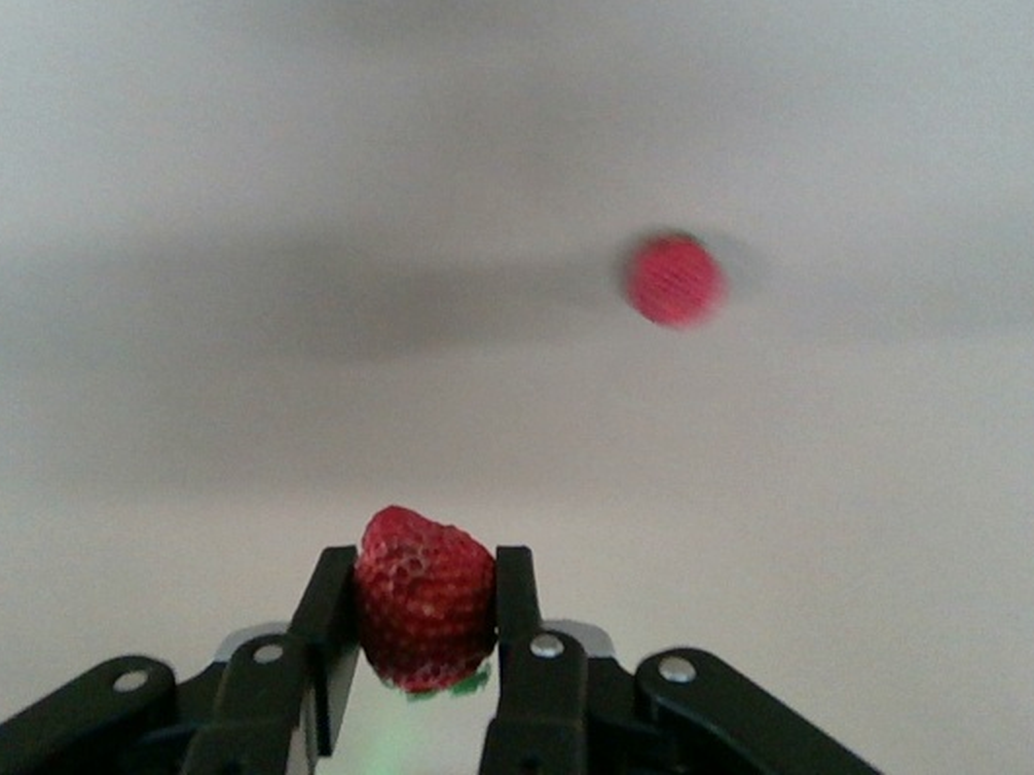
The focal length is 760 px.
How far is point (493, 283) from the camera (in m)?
0.29
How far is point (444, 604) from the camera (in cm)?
13.6
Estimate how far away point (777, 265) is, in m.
0.27
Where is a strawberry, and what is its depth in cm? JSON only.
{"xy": [425, 594], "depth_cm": 13.6}
